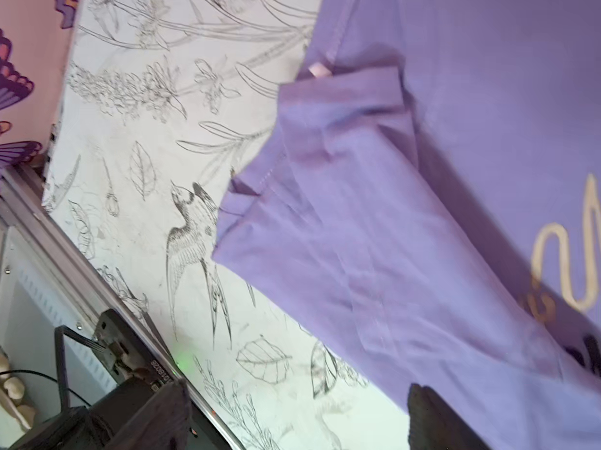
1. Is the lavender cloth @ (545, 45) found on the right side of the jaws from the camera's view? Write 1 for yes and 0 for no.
1
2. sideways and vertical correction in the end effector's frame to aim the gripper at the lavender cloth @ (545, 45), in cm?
11.9 cm to the right, 8.7 cm up
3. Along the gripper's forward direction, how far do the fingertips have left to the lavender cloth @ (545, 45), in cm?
11.4 cm
